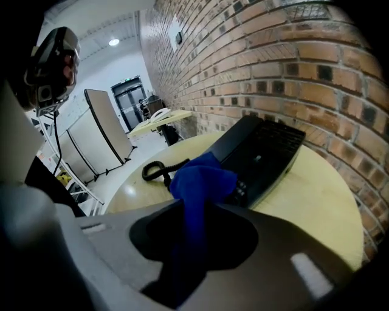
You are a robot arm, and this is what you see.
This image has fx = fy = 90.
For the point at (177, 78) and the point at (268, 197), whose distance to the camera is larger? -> The point at (177, 78)
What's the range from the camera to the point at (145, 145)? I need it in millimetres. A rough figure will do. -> 2497 millimetres
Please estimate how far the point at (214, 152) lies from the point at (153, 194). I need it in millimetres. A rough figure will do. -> 155 millimetres
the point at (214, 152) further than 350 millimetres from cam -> No
